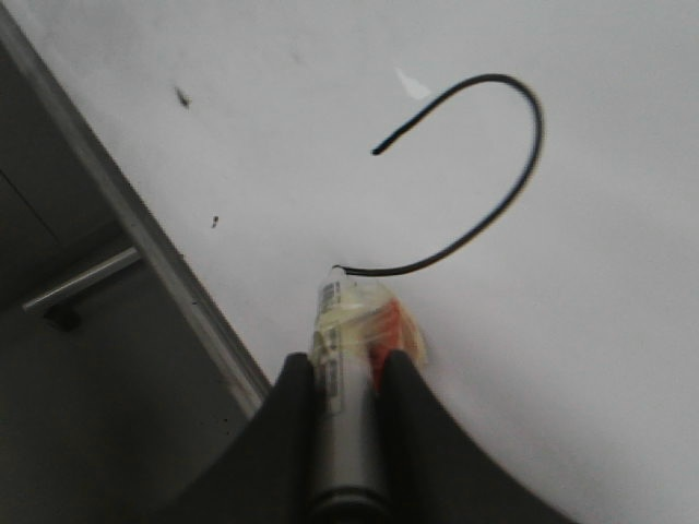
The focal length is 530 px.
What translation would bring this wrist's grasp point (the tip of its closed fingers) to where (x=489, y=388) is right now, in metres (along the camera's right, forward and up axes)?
(0.041, 0.049, -0.011)

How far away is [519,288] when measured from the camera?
161 millimetres

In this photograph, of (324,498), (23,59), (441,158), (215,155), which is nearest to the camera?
(324,498)

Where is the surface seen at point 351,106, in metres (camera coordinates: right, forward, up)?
(-0.001, 0.203, 0.055)

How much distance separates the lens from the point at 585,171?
5.95 inches

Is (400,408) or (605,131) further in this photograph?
(605,131)

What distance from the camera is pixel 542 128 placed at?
159 millimetres

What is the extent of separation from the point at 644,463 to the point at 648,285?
0.047m

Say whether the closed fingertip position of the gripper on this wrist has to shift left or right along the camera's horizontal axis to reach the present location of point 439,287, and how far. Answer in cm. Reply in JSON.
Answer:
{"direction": "right", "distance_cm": 2.8}

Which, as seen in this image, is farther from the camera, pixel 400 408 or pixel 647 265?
pixel 647 265

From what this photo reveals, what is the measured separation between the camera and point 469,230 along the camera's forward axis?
17.1 centimetres

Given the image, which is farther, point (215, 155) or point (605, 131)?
point (215, 155)

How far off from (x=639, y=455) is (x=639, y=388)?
1.8cm

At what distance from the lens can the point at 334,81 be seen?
20.8cm

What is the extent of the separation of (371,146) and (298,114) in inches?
1.58

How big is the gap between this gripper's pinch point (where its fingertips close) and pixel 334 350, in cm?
1.2

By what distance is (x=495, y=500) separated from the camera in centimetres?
6.6

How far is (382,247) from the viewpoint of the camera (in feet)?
0.621

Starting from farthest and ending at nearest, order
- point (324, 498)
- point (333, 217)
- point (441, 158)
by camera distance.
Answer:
1. point (333, 217)
2. point (441, 158)
3. point (324, 498)

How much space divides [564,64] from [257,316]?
14.5 centimetres

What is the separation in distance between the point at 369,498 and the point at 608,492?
0.101 metres

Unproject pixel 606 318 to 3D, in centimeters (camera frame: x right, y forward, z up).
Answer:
(6.9, 14.8, -1.9)

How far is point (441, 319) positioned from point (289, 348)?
6.7 centimetres

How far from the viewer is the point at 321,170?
207 millimetres

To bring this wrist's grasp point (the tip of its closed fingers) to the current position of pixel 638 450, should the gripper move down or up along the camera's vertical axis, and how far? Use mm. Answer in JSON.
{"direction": "down", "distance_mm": 21}

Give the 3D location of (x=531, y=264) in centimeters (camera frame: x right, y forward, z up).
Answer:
(5.3, 15.9, -0.4)

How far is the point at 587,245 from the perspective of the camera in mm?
150
